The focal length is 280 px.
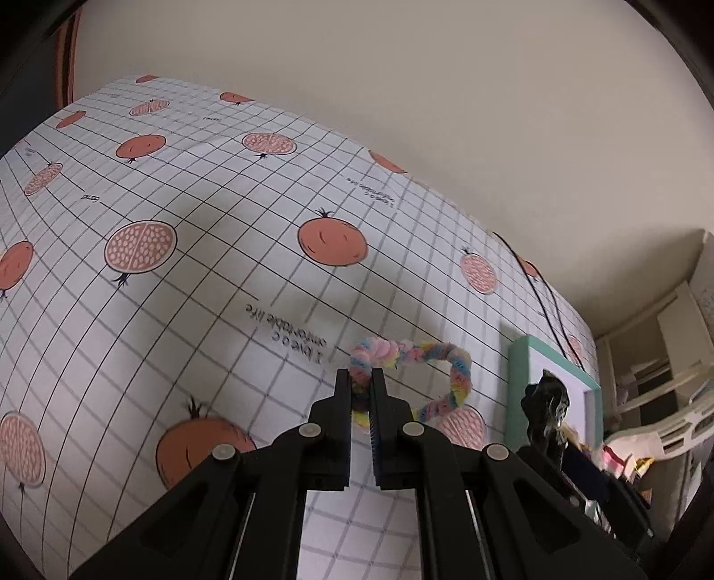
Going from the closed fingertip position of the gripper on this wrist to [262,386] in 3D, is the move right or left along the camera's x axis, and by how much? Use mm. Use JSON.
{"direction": "left", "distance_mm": 63}

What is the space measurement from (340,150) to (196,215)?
23.0 cm

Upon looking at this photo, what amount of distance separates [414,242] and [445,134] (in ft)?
0.658

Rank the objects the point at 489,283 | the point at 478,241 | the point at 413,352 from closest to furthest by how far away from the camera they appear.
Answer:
the point at 413,352
the point at 489,283
the point at 478,241

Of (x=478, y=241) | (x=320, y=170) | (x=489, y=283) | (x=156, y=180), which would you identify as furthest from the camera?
(x=478, y=241)

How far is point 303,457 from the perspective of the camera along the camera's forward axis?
6.6 cm

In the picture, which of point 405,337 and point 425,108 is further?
point 425,108

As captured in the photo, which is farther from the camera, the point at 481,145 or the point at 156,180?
the point at 481,145

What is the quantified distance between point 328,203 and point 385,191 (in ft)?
0.298

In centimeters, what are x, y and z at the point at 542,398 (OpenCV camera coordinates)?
(11.8, 5.8, 13.6)

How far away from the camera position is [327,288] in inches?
9.00

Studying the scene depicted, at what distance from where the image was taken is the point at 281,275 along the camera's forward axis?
0.713ft

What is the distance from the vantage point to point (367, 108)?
34.3 centimetres

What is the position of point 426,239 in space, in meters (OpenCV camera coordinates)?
(0.086, -0.080, 0.316)

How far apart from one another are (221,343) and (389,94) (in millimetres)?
399

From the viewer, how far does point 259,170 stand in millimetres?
267

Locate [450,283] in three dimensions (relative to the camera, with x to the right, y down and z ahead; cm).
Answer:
(10.6, -2.6, 29.5)

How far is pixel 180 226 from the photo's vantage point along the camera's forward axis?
19.9 cm

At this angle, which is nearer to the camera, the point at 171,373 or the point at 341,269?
the point at 171,373

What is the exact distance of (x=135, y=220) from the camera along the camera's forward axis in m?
0.182

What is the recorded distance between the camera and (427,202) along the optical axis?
14.24 inches

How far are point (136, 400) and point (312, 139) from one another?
1.231ft

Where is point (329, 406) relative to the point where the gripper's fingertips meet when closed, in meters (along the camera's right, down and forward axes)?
(-0.009, -0.001, -0.044)

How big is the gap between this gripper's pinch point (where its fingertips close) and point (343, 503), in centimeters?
10.1

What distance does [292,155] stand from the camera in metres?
0.302

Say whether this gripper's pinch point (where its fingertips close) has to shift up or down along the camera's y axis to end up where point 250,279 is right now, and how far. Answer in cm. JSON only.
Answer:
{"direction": "up", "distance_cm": 5.6}

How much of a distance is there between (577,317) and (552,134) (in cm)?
35.8
